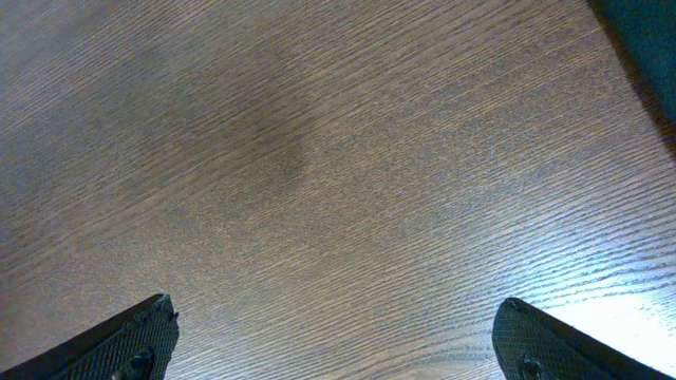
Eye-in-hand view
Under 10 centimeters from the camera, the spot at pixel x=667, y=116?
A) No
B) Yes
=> A) No
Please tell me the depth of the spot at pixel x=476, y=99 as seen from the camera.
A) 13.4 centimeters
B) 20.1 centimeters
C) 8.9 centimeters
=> B) 20.1 centimeters
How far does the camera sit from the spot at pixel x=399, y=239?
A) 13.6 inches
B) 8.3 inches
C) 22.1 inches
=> B) 8.3 inches
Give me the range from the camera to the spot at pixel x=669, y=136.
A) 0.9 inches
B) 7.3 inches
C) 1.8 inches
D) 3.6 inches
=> B) 7.3 inches
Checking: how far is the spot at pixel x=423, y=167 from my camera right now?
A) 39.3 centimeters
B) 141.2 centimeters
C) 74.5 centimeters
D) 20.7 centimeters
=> D) 20.7 centimeters
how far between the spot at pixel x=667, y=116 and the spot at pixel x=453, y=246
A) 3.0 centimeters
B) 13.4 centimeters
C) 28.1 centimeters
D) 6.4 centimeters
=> B) 13.4 centimeters
